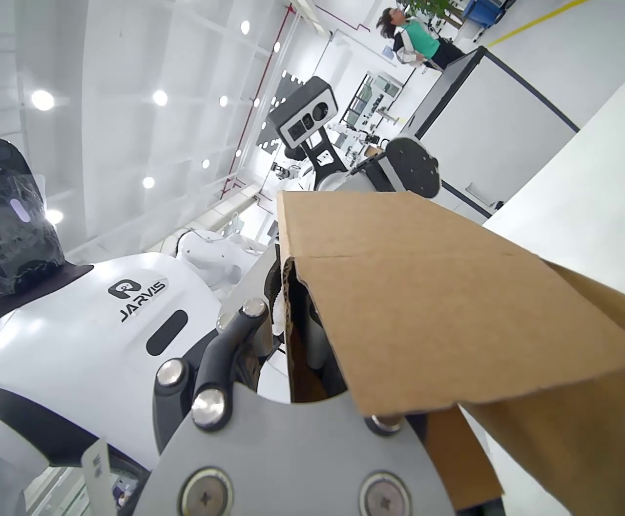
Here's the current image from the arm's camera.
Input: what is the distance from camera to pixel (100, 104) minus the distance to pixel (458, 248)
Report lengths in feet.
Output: Roughly 9.7 feet.
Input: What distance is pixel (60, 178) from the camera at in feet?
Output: It's about 10.1 feet away.
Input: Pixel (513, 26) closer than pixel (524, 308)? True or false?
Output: false
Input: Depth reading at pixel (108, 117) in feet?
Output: Roughly 10.6 feet from the viewpoint.
